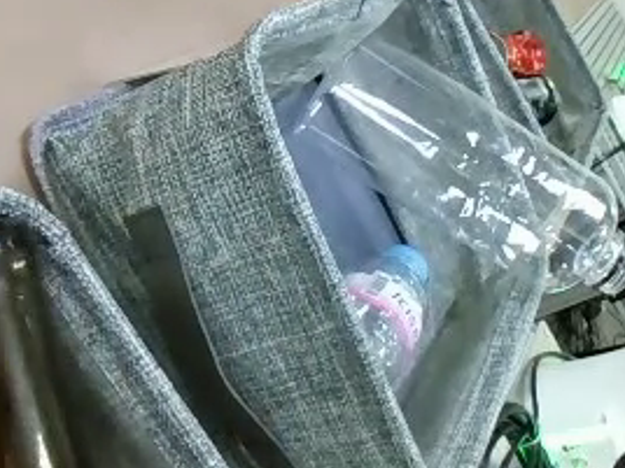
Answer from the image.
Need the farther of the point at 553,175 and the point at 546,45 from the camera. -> point at 546,45
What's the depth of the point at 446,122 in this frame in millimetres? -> 507
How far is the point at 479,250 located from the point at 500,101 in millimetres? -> 168
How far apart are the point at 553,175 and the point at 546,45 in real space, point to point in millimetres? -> 423
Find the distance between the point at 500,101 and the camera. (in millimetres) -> 632
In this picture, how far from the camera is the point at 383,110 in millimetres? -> 510
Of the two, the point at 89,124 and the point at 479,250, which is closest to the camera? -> point at 89,124
